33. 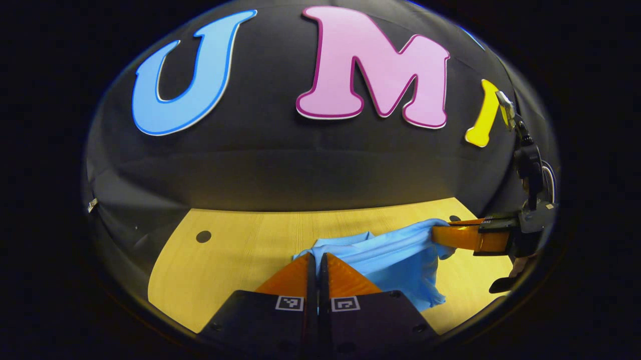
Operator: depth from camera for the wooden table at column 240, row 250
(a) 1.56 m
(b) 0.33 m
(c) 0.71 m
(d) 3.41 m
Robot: b
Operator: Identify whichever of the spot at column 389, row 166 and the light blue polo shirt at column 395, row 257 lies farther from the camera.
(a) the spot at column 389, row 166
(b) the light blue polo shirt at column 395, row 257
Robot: a
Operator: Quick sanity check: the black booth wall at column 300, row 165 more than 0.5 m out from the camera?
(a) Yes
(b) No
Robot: b
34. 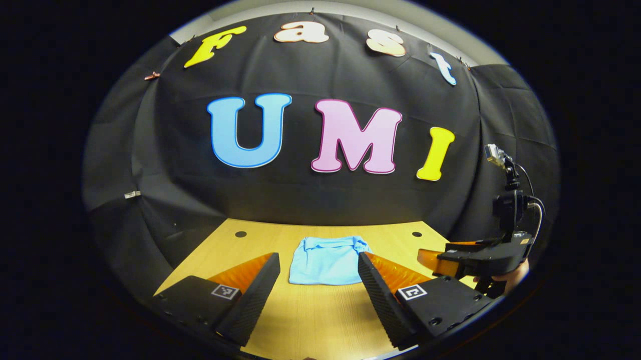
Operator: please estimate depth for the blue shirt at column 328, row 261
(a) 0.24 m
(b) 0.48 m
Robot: b
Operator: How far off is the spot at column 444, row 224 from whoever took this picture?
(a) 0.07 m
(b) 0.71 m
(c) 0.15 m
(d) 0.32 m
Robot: b
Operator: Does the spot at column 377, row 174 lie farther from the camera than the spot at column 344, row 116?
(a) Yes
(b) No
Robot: a
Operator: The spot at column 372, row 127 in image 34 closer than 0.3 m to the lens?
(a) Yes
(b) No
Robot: b
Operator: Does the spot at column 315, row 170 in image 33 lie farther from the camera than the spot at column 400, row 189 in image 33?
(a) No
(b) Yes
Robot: a
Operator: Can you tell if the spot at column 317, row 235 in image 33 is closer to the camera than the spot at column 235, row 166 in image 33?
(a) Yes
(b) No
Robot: b
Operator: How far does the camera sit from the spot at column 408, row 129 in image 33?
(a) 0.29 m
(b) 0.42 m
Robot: a
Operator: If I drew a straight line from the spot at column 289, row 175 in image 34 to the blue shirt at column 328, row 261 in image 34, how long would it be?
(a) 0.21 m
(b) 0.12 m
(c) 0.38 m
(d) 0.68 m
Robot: c
